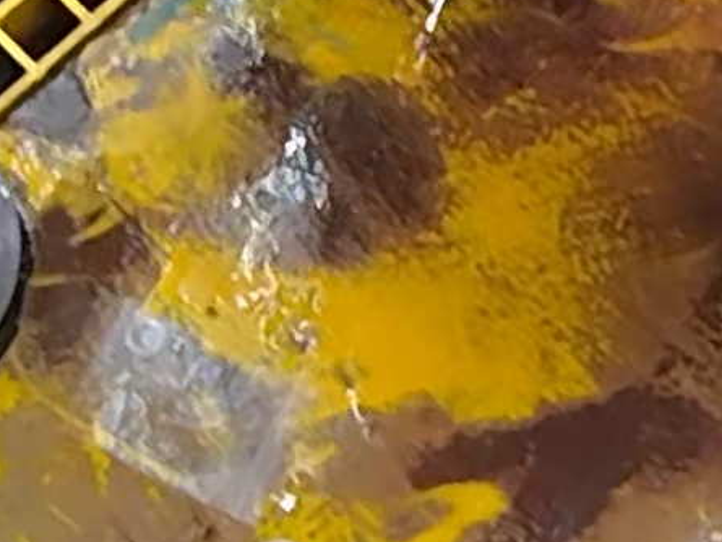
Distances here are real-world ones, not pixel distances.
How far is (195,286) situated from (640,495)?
0.719 feet

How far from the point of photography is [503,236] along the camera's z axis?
21.23 inches

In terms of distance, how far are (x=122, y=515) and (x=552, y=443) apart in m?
0.193

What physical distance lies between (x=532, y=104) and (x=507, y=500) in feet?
0.618

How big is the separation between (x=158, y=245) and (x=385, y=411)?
0.132 m

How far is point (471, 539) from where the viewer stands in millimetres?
501

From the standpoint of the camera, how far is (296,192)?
544 millimetres

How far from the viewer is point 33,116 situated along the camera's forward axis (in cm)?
56.3

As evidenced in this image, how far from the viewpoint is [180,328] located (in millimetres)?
526

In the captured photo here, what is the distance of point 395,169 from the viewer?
54.8cm

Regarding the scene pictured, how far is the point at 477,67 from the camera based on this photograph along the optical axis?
562 millimetres

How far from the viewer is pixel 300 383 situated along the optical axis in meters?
0.516

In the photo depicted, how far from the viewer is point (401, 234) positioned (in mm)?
537

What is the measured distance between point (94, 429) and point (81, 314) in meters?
0.054

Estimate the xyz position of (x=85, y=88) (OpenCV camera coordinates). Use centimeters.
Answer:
(-13.8, -9.1, 56.7)

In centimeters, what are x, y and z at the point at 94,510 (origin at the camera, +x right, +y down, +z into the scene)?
(-11.8, 10.6, 50.5)

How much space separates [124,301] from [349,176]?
12.1cm

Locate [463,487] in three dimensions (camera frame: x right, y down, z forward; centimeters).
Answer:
(4.5, 9.5, 50.7)
